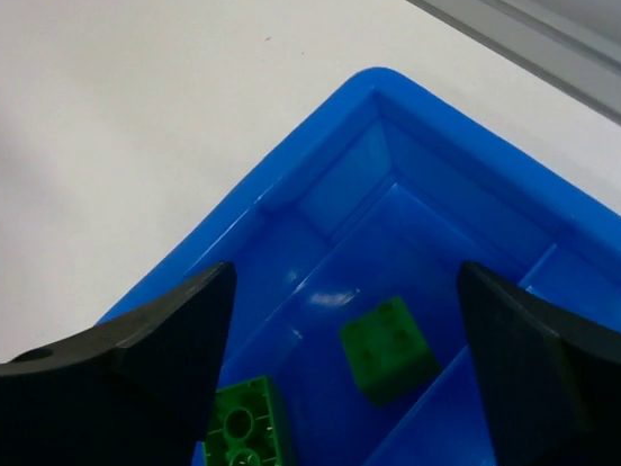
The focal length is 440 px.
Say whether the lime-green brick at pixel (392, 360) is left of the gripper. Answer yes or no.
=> No.
